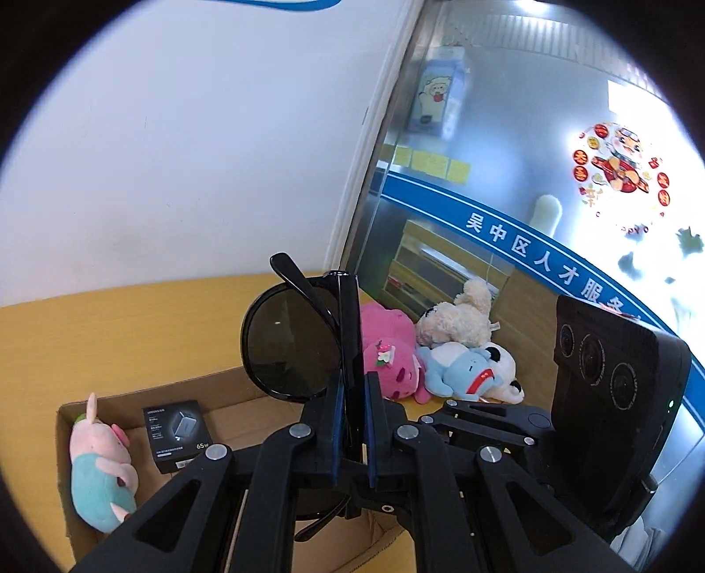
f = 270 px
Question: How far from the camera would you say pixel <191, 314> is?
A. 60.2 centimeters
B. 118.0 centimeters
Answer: A

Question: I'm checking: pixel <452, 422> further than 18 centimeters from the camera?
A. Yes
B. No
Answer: B

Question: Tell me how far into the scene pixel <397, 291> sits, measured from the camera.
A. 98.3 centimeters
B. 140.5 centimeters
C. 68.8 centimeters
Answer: A

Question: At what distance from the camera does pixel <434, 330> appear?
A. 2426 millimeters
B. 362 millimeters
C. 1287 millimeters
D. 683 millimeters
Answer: D

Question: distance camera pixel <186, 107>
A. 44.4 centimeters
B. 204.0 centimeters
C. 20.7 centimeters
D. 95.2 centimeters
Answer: A

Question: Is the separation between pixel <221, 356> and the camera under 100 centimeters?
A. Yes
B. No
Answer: A

